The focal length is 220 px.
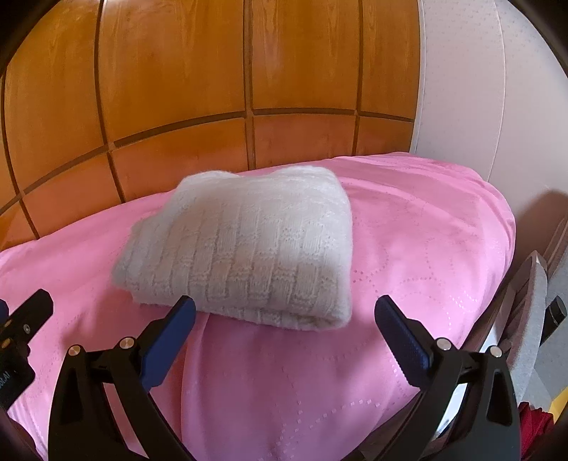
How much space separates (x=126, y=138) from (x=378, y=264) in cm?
57.4

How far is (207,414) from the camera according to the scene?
0.398 feet

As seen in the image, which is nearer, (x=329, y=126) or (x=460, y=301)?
(x=460, y=301)

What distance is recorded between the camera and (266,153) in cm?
57.1

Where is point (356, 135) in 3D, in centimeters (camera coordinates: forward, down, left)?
(63.4, -33.5, -24.1)

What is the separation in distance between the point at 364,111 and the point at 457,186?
1.209ft

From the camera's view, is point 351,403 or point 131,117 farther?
point 131,117

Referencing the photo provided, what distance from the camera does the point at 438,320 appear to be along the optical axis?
17.5cm

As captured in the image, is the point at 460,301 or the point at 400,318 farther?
the point at 460,301

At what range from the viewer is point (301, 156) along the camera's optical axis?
62.0 centimetres

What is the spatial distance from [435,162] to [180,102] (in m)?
0.832

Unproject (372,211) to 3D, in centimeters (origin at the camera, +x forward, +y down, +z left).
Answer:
(35.0, -4.4, -15.3)

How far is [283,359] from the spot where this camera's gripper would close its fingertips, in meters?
0.075

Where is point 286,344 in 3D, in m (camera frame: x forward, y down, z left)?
(0.175, 0.093, -0.003)

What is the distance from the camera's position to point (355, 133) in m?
0.631

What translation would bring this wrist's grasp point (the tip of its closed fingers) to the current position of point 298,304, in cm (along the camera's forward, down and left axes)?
(3.0, 1.4, -1.0)

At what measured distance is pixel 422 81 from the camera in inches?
22.23

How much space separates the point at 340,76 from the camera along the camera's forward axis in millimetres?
478

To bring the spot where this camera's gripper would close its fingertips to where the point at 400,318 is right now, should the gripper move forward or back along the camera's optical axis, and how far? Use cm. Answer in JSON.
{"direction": "back", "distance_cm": 4.2}

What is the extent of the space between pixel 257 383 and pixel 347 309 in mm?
95

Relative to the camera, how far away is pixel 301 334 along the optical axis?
181 millimetres

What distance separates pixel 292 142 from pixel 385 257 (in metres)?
0.452

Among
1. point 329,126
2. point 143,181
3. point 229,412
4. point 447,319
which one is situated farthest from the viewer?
point 329,126

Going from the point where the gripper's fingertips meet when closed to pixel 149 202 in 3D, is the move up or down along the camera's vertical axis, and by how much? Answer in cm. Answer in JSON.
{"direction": "up", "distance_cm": 12.0}

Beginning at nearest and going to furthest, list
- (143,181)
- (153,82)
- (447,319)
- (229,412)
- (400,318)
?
(400,318), (229,412), (447,319), (153,82), (143,181)

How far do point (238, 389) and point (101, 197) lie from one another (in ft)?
1.892

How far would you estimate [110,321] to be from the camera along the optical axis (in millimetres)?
200
